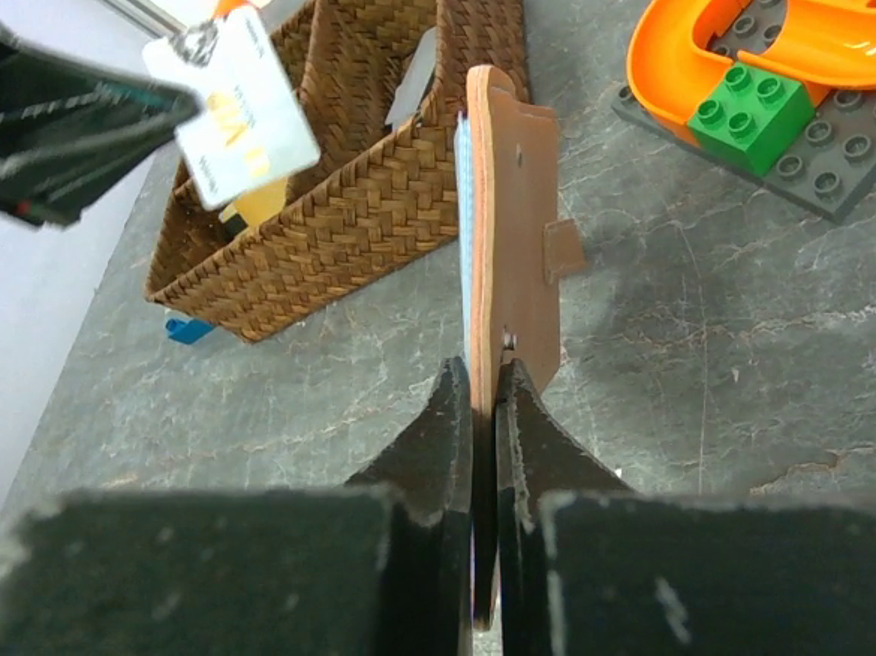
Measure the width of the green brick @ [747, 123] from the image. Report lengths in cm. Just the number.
3.5

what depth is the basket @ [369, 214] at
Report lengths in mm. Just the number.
341

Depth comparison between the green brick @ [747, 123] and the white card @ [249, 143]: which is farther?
white card

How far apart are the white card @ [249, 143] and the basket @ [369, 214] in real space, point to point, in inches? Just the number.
2.9

